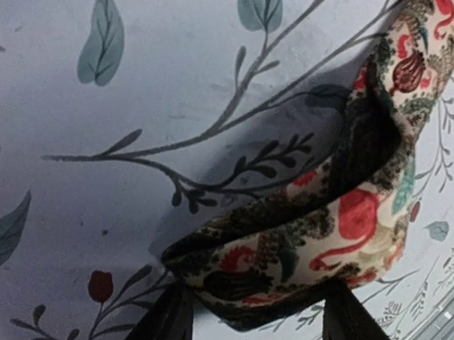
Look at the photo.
**Question:** Check the distance from my fingertips to the fabric at (255, 263).
[1] 19 millimeters [2] 39 millimeters
**Answer:** 1

